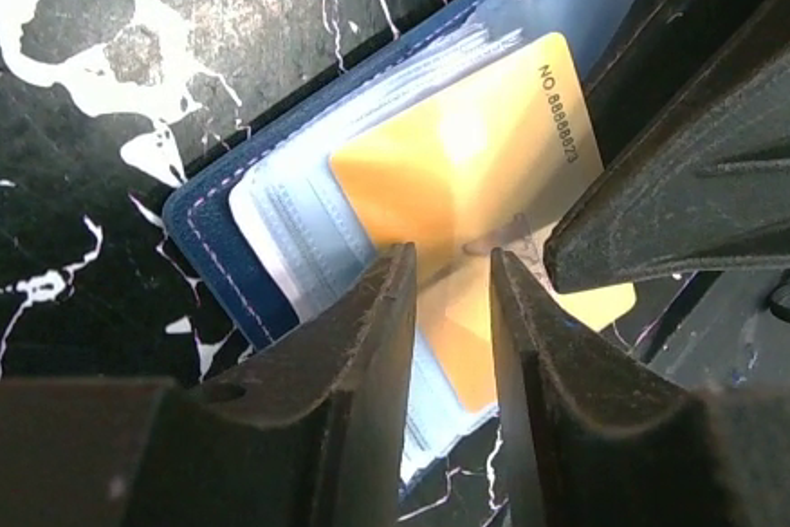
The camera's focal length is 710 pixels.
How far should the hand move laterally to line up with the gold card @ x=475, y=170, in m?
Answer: right 0.005 meters
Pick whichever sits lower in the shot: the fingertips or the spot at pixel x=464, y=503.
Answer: the spot at pixel x=464, y=503
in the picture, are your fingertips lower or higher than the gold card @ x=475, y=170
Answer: lower
